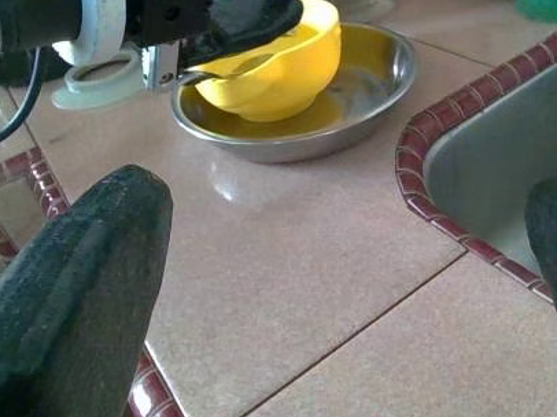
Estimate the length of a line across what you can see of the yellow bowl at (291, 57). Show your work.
Real size ≈ 9.0 cm
Opposite edges: (223, 109), (338, 22)
Apparent size = √((338 − 223)² + (109 − 22)²) = 144 px
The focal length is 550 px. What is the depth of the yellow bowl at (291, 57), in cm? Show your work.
Depth = focal length × real size / apparent size = 550 × 9.0 / 144 = 34.4 cm
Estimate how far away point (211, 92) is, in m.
0.336
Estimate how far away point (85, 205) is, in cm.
7.8
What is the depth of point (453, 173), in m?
0.353
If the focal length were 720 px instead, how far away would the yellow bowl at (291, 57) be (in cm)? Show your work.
Depth = focal length × real size / apparent size = 720 × 9.0 / 144 = 45.0 cm
